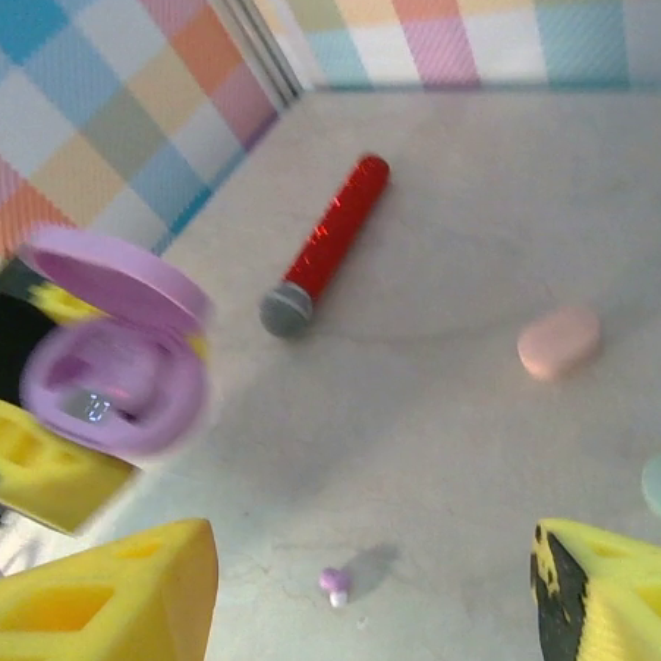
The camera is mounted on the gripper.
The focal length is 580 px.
**Question:** After spinning the image half a turn, is the purple lid on the left-hand side?
**Answer:** no

**Question:** If the purple lid were knocked straight sideways toward the closer of the photo's left and right edges, which edge would it head for, right or left?
**Answer:** left

**Question:** For a time-of-flight sensor at the lens, would the red microphone or the purple lid return its echo earlier? Answer the purple lid or the red microphone.
**Answer:** the purple lid

